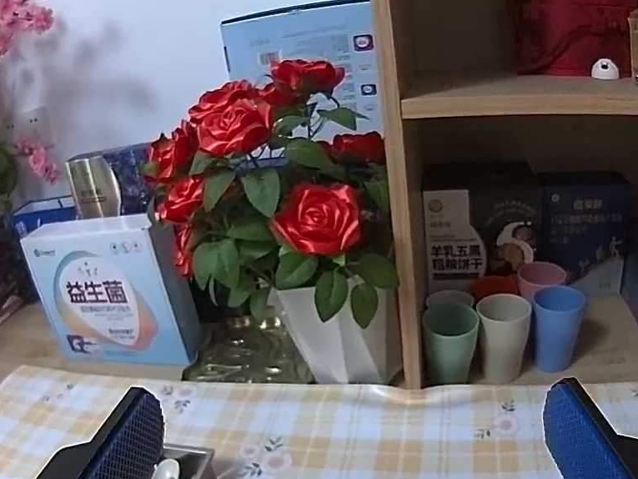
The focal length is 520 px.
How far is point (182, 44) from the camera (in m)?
0.859
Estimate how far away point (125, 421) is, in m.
0.093
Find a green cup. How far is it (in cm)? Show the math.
Position in the image: (447, 326)
Endpoints: (450, 303), (450, 384)
Size in the image = 384 - 303 = 81 px
Real size ≈ 10.3 cm
Distance = focal length × real size / size in the image = 520 × 10.3 / 81 = 66.1 cm
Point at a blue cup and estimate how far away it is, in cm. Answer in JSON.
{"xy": [558, 307], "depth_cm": 66.3}
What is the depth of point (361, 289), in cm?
50.3
